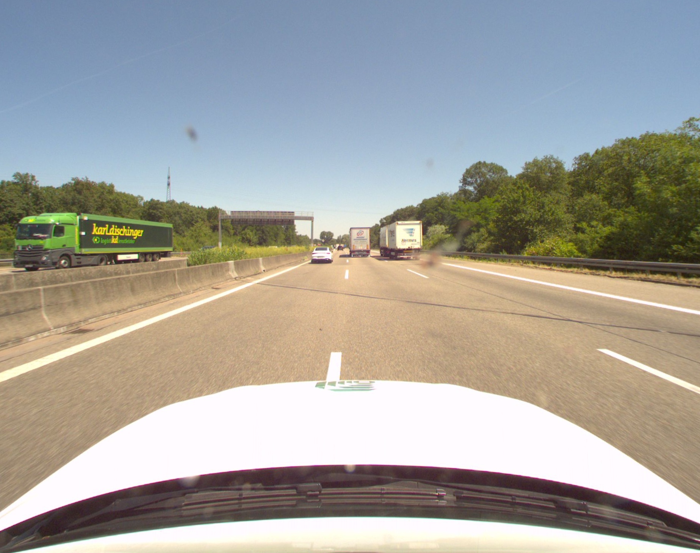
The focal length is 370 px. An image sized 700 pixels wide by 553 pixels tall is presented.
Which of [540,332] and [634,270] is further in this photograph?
[634,270]

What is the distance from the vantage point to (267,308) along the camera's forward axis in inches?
357

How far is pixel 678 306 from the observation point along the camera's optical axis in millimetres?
9029

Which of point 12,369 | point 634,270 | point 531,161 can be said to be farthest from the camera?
point 531,161

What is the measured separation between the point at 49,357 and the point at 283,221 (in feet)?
237

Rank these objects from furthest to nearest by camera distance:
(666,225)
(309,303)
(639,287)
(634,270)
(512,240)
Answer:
(512,240) > (634,270) > (666,225) > (639,287) > (309,303)

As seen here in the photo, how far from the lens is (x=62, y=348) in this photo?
18.1 ft

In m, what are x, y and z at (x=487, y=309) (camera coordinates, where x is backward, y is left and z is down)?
(-8.53, -3.10, 0.70)

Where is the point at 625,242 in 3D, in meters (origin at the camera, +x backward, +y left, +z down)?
(-18.48, -13.55, -1.70)

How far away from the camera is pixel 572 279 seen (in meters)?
15.1

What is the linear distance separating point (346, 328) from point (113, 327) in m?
4.43

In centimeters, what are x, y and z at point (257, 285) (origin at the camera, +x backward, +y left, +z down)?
(-1405, 359, 33)

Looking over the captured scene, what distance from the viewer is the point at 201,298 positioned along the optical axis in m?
10.8

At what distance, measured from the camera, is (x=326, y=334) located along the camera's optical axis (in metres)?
6.35

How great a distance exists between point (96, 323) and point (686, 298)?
14.1m

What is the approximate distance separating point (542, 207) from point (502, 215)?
464 centimetres

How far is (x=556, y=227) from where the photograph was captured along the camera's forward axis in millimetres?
35730

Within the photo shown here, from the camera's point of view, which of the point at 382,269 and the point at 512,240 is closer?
the point at 382,269

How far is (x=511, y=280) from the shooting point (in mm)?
14712

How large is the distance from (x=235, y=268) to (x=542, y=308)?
43.3 feet

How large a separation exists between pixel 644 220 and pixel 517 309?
14384 millimetres

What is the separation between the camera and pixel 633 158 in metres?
50.5

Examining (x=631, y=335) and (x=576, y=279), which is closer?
(x=631, y=335)
